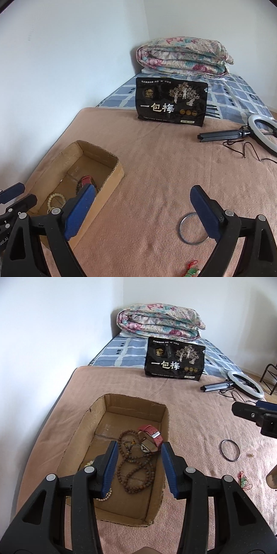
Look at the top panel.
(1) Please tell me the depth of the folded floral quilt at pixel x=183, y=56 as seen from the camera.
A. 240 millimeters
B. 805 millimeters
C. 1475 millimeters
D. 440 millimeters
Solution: B
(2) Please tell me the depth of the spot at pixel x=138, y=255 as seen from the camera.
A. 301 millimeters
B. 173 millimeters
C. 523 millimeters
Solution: B
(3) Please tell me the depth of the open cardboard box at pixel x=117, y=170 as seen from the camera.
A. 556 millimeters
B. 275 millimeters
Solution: B
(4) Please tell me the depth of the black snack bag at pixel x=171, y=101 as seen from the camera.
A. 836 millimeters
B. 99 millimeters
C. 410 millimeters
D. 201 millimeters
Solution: C
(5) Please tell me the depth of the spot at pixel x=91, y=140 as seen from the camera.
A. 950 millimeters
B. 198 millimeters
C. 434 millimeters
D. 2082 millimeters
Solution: C
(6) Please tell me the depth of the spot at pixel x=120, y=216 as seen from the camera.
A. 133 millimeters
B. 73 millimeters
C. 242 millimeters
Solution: C
